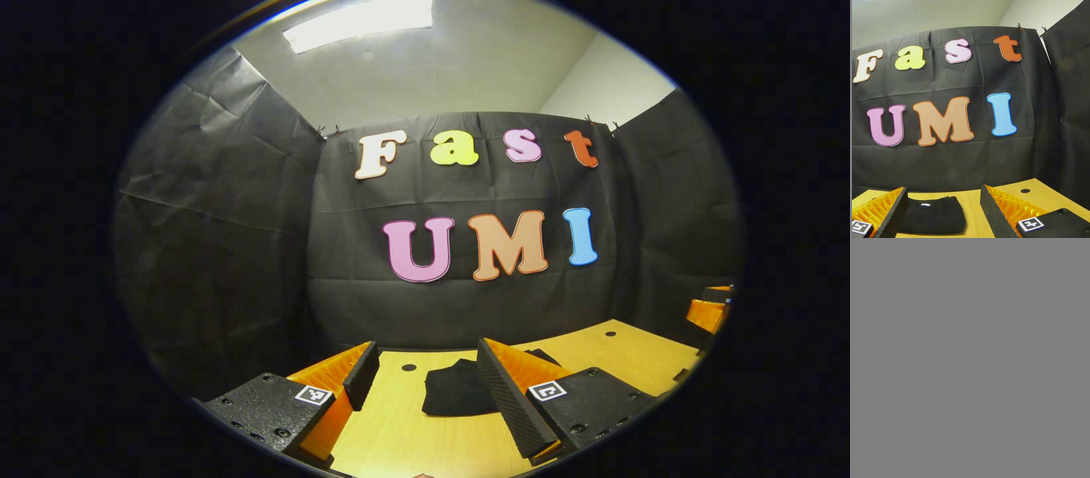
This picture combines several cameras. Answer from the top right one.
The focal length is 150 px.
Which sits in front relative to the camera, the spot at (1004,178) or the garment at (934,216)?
garment at (934,216)
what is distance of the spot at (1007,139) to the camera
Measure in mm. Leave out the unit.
936
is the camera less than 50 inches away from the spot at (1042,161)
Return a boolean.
true
